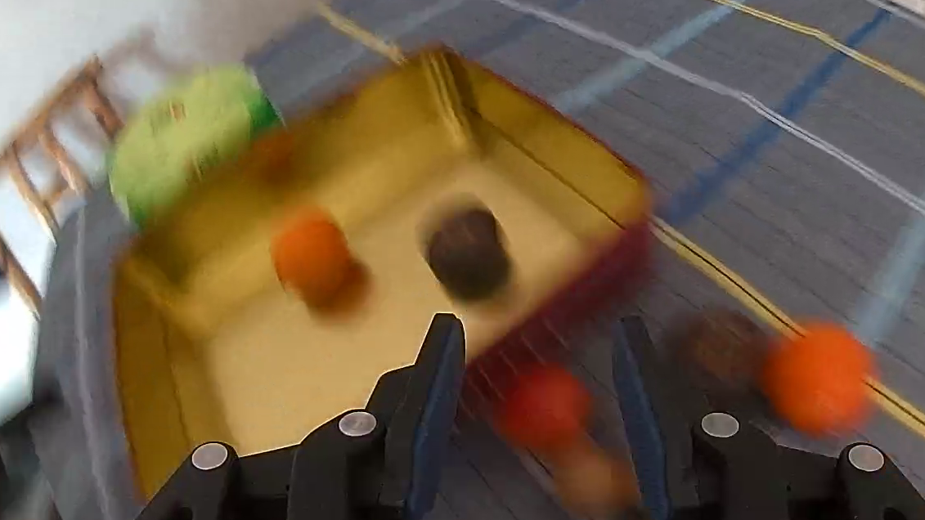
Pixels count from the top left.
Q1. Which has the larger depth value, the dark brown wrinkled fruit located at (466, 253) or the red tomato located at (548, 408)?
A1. the dark brown wrinkled fruit

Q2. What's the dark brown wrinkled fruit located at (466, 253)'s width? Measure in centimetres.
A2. 3.4 cm

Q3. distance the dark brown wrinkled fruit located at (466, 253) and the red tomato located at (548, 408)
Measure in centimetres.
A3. 7.8 cm

